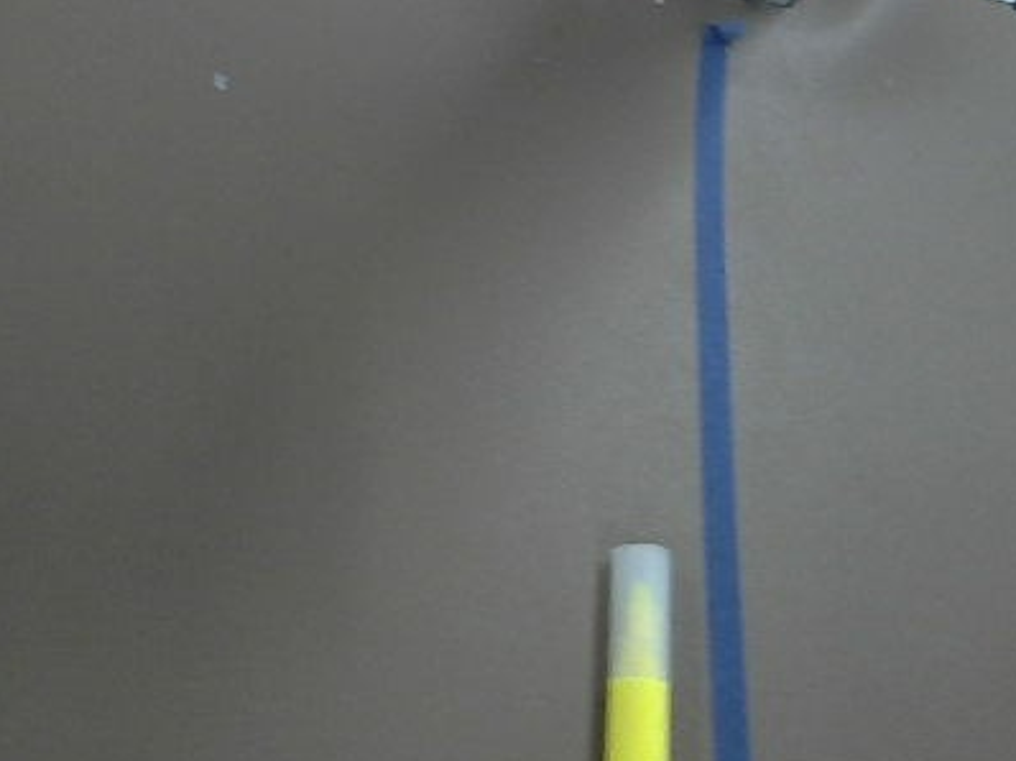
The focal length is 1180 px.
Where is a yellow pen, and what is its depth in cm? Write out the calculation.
Pixel: (639, 570)
Edges: (606, 729), (669, 731)
Span in pixels = √((669 − 606)² + (731 − 729)²) = 63 px
True span ≈ 1.7 cm
Distance from the camera = focal length × true span / span in pixels = 1180 × 1.7 / 63 = 31.8 cm
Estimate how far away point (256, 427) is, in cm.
34.9
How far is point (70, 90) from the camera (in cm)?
39.1
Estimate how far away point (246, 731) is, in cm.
31.3
